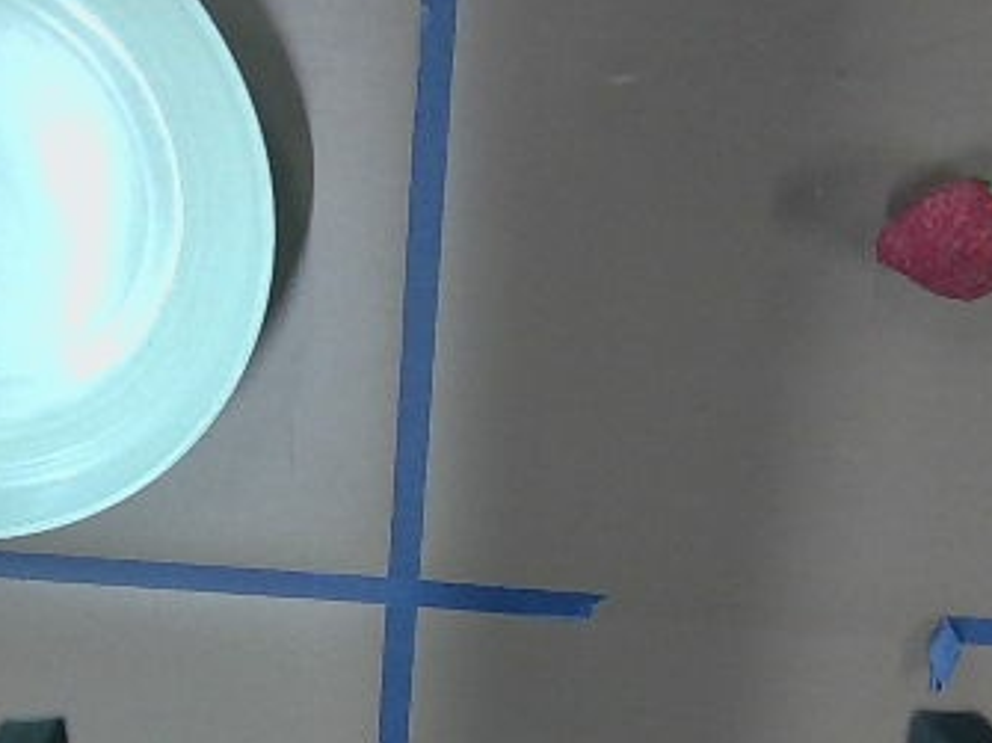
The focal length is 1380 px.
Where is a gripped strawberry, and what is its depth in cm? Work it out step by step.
Pixel: (957, 241)
Edge pixels: (926, 289), (988, 181)
Size in the image = sqrt((988 - 926)^2 + (289 - 181)^2) = 125 px
Actual size ≈ 3.1 cm
Distance from the camera = focal length * actual size / size in the image = 1380 * 3.1 / 125 = 34.2 cm
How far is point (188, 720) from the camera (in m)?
0.460
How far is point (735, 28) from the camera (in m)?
0.363
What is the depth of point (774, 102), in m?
0.369
